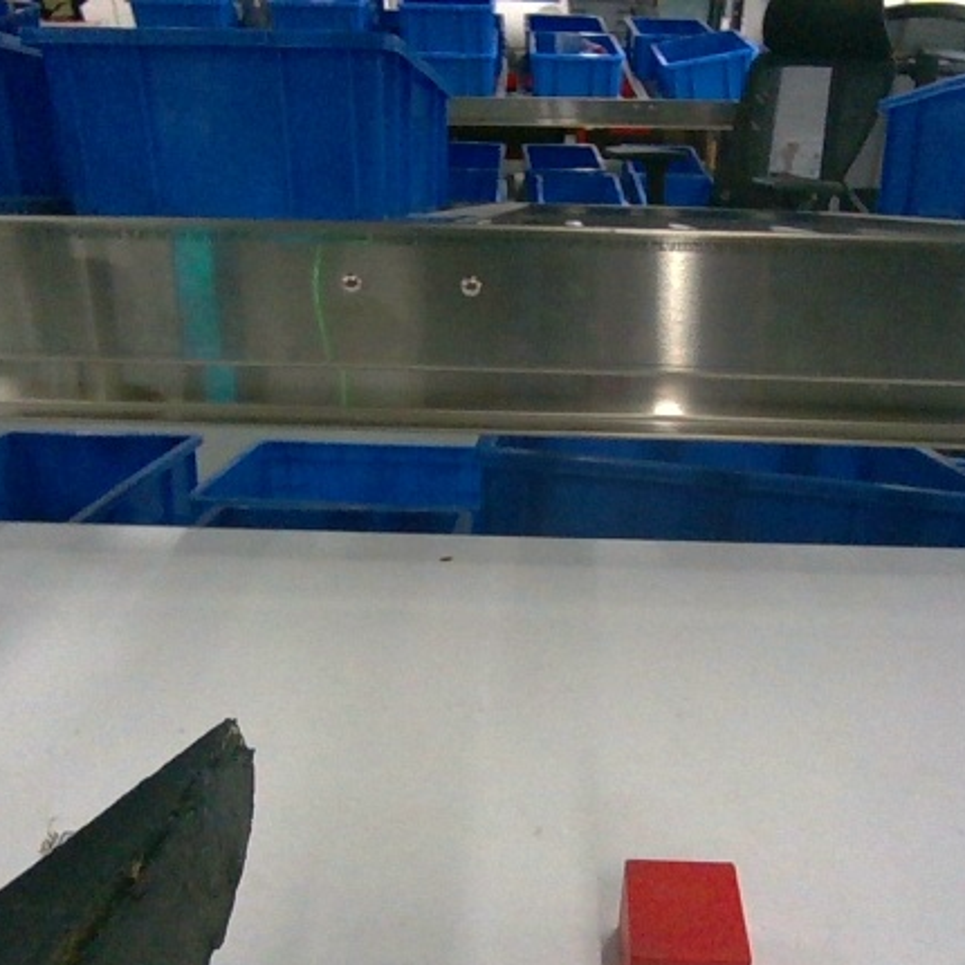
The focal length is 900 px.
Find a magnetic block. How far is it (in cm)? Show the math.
Position in the image: (685, 941)
Edge pixels: (620, 945), (750, 945)
Size in the image = 750 - 620 = 130 px
Actual size ≈ 3.8 cm
Depth = focal length · actual size / size in the image = 900 · 3.8 / 130 = 26.3 cm
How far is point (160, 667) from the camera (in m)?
0.42
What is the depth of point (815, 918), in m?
0.30
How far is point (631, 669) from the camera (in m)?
0.42
